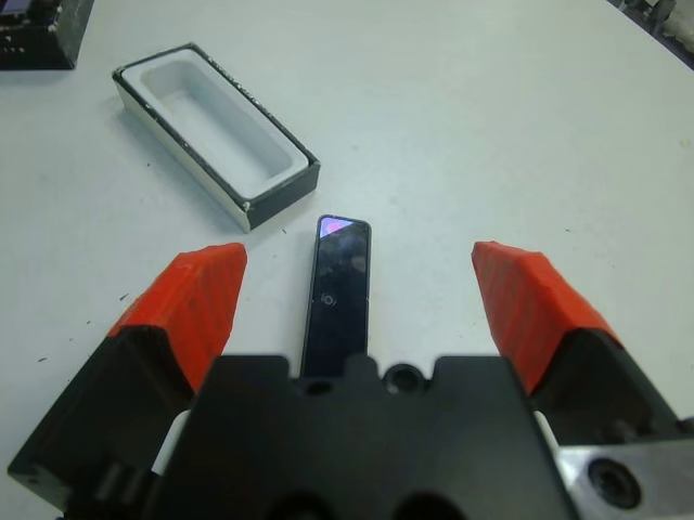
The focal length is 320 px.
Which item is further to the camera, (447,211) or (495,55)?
(495,55)

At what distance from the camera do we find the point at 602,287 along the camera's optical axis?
0.658 ft

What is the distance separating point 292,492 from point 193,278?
0.063m

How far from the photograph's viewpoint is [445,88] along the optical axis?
9.49 inches

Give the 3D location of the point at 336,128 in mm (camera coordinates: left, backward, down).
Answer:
(13, -201, -95)

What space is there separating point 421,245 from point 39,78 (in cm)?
22.8

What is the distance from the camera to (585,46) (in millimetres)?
321

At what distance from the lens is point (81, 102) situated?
16.8 centimetres

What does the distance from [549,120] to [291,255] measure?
23.6 centimetres

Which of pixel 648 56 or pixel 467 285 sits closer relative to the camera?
pixel 467 285

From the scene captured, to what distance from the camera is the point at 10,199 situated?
0.141 meters

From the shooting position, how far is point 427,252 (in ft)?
0.594

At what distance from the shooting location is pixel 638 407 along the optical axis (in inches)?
2.32

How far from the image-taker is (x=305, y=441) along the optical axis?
0.047m

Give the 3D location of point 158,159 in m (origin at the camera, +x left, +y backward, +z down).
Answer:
(0.102, -0.165, -0.062)

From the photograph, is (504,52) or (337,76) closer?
(337,76)

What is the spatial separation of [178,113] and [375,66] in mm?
139

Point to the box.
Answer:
[178, 145]
